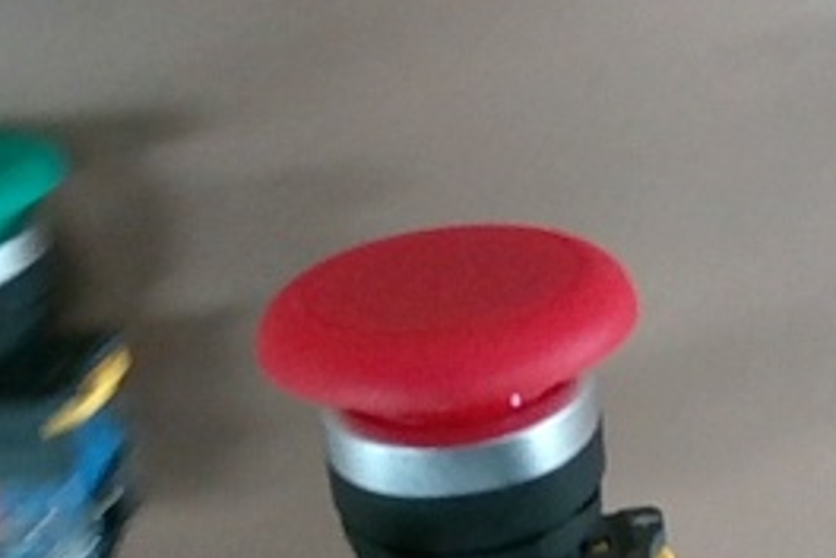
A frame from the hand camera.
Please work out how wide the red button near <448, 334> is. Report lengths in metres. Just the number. 0.039
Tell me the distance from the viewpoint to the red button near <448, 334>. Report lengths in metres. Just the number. 0.123
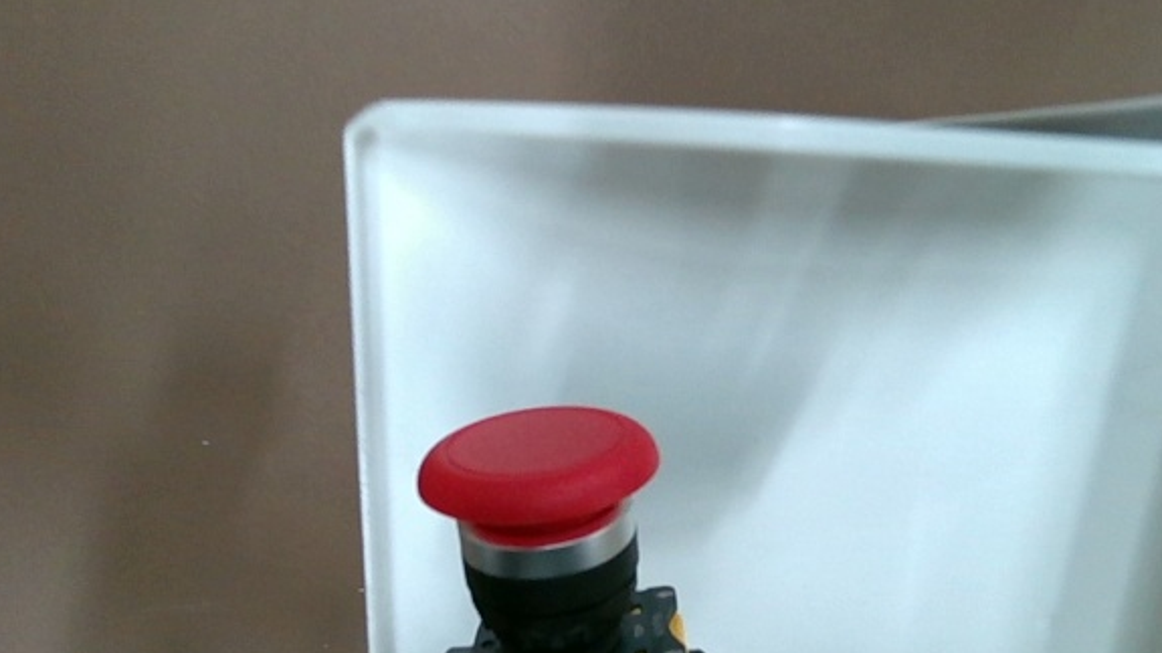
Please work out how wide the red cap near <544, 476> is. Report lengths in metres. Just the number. 0.039
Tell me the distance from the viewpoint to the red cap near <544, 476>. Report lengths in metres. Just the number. 0.123
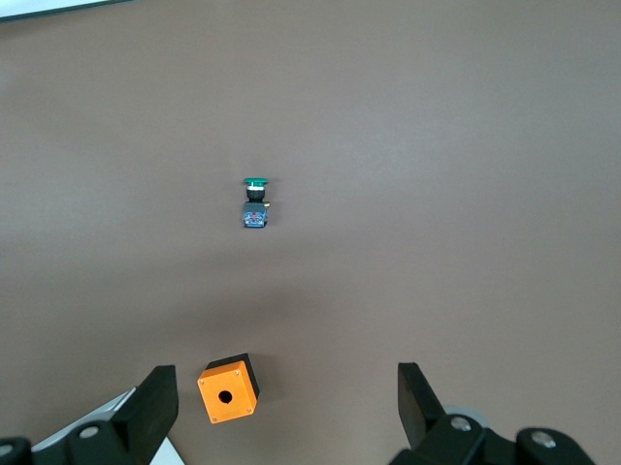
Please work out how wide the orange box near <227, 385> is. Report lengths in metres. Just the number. 0.087
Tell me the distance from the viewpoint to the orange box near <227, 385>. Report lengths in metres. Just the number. 0.592
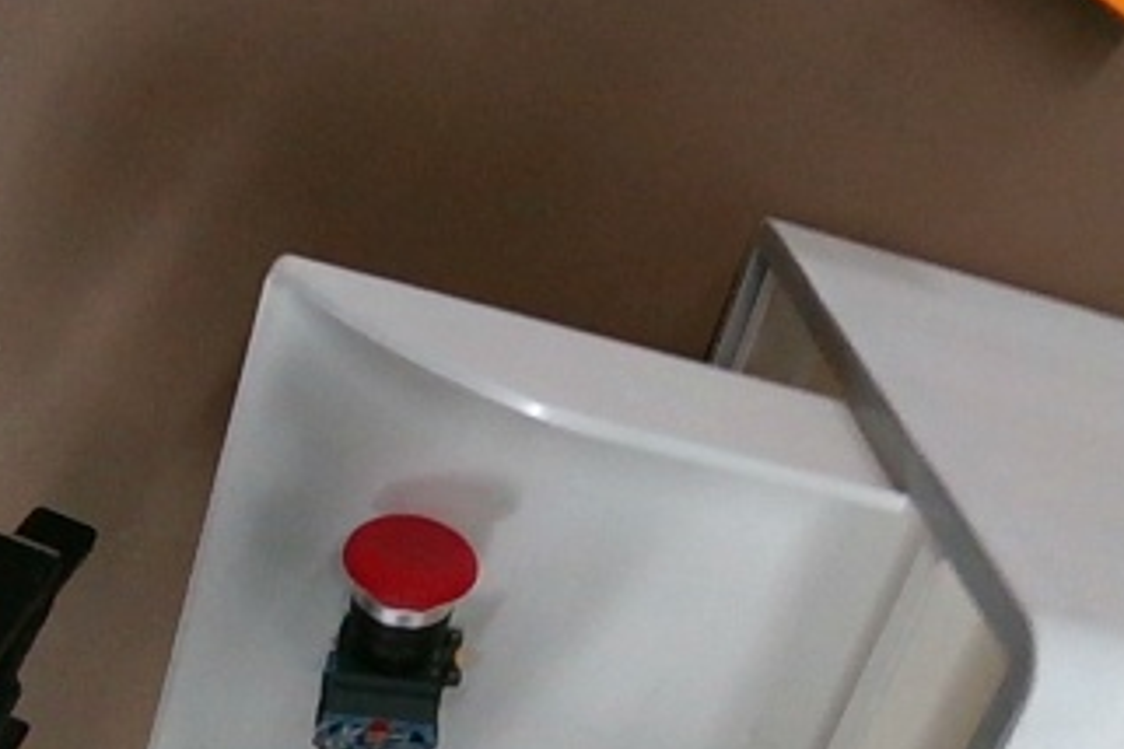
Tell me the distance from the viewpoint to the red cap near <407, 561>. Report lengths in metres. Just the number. 0.400
